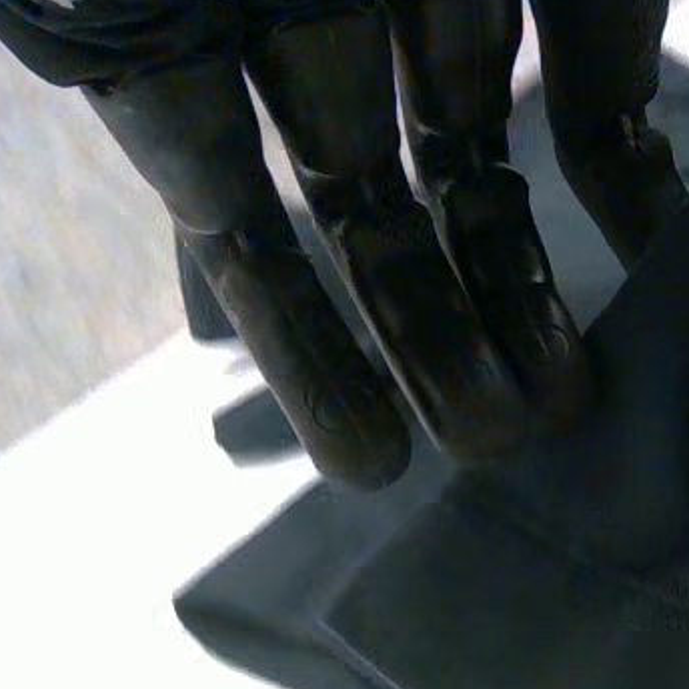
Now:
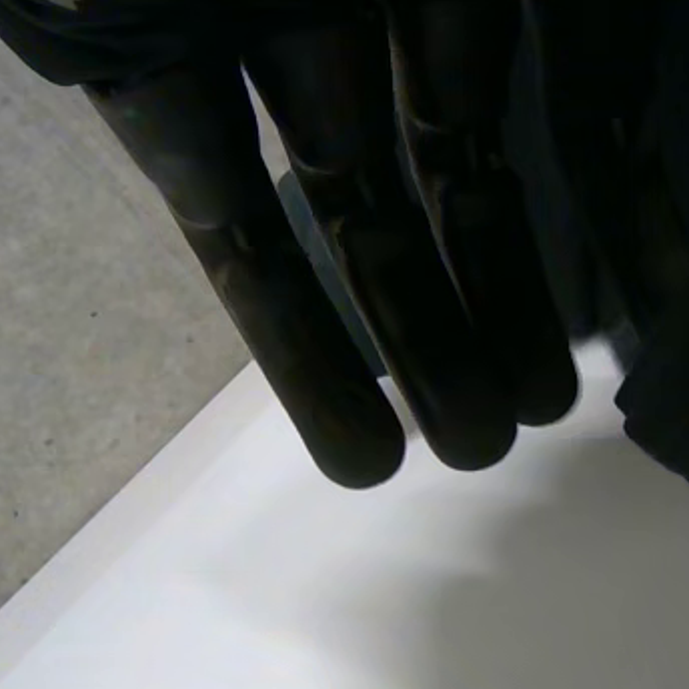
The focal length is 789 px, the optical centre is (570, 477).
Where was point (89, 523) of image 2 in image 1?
[146, 361]
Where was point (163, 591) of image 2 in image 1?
[175, 441]
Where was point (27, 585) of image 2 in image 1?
[95, 395]
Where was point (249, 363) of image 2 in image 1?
hidden
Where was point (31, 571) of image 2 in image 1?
[100, 385]
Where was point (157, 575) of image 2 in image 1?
[175, 428]
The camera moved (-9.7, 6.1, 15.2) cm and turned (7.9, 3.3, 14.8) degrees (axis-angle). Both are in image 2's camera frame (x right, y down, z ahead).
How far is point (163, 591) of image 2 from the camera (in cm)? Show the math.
In image 1: (175, 441)
Lens distortion: small
Without the rotation = (175, 441) rotated by (-7.9, -3.3, -14.8) degrees = (130, 662)
Disparity in y = 662 - 591 = 71 px
Pixels from centre = 662 - 477 = 185 px
Depth = (focal length · move down - pixels from centre · move ahead) / disparity = (789 · 6.1 - 185 · 15.2) / 71 = (4812.9 - 2812) / 71 = 2000.9 / 71 = 28.2 cm
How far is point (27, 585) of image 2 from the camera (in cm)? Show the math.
In image 1: (95, 395)
Lens distortion: too large to triangulate
Depth by eye ≈ 47.1 cm
